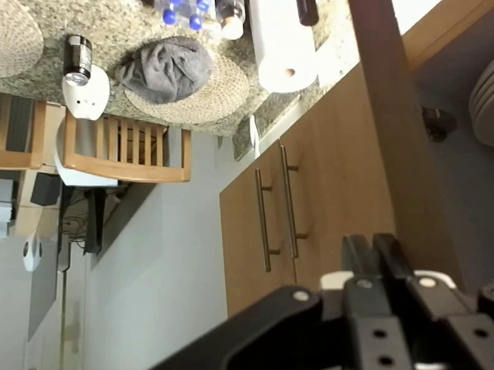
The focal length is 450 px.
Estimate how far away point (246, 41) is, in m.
1.251
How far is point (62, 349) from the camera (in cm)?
375.8
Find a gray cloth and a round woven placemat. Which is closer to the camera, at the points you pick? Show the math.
Gray cloth: pixel (169, 67), depth ≈ 124.4 cm
Round woven placemat: pixel (230, 89), depth ≈ 144.5 cm
Compare the depths: 124.4 < 144.5
Answer: gray cloth
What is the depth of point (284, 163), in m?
0.783
